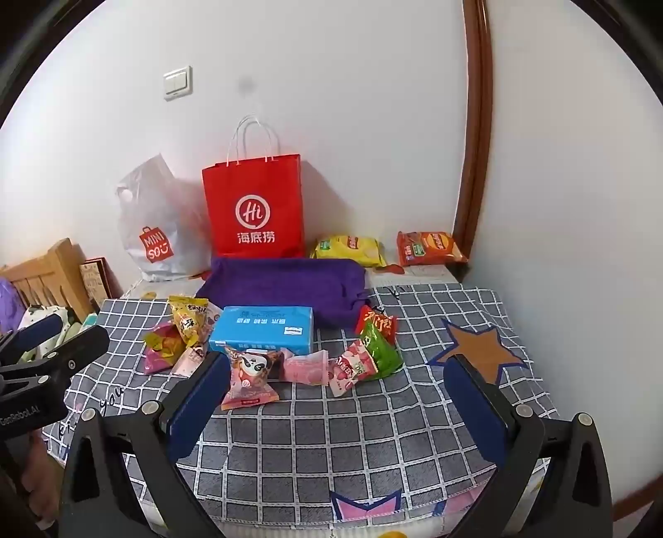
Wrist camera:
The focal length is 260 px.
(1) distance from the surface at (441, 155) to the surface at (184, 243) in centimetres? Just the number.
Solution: 71.4
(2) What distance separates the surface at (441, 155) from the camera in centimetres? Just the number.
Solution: 60.1
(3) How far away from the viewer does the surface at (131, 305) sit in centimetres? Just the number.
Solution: 45.8
